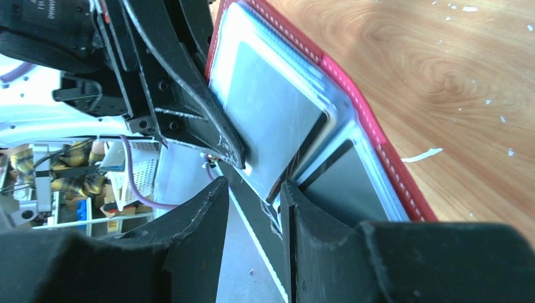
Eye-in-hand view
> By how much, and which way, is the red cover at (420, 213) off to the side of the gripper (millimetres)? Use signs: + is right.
58
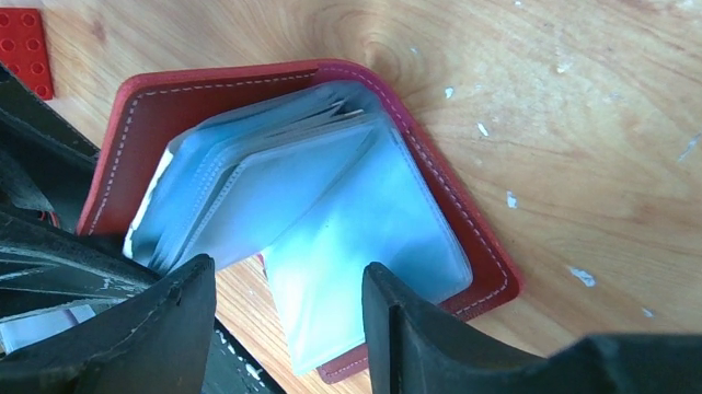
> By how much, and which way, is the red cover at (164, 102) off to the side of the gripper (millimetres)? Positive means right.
-26
